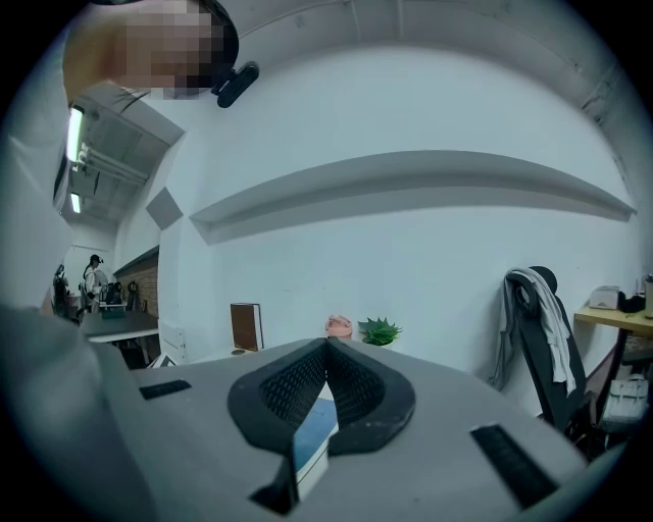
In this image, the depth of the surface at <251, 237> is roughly 73 centimetres.
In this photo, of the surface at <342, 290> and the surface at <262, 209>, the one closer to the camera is the surface at <342, 290>.
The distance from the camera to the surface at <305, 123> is 53 centimetres.
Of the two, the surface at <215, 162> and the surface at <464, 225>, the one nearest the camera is the surface at <464, 225>.
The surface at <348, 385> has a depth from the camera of 7 centimetres.
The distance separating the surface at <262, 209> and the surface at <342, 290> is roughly 55 centimetres.
